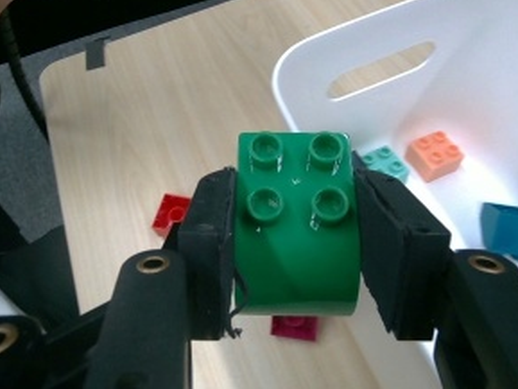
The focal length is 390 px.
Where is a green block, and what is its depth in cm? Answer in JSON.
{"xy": [296, 232], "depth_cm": 9.3}
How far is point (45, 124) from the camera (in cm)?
40.1
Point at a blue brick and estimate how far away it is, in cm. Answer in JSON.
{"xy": [513, 226], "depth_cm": 27.1}
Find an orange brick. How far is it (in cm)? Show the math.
Location: (434, 156)
Endpoints: (417, 140), (449, 171)
Size in the image = √((449 − 417)² + (171 − 140)²) = 45 px
Physical size ≈ 3.6 cm
Depth = focal length × physical size ÷ size in the image = 390 × 3.6 ÷ 45 = 31.2 cm
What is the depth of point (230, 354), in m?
0.273
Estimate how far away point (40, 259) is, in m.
0.399
